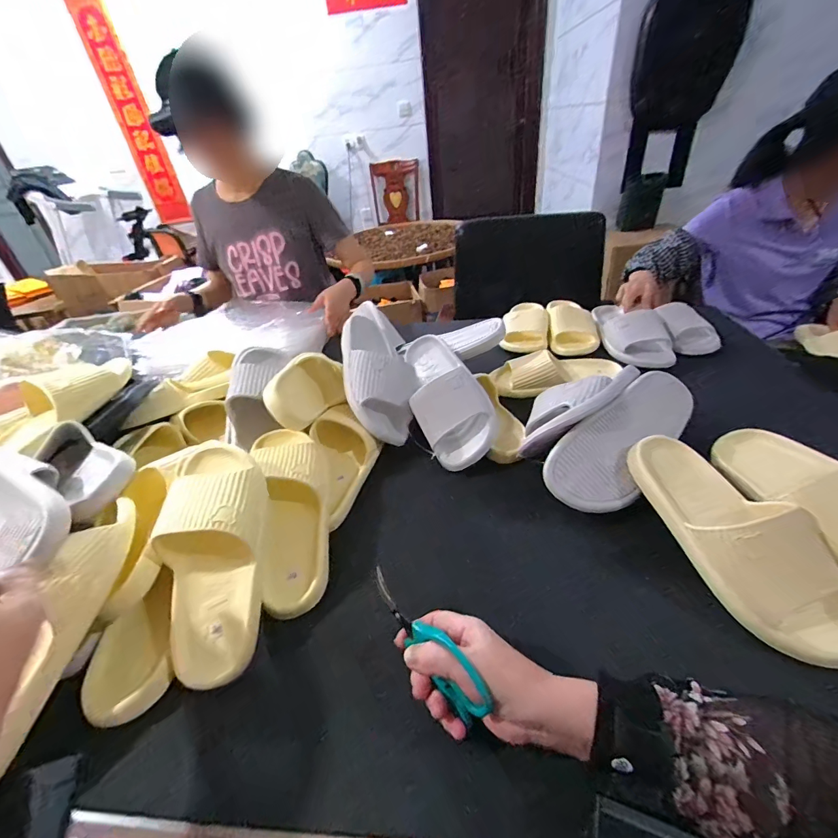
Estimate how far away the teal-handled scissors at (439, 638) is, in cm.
35.0
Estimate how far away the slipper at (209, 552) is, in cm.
41.4
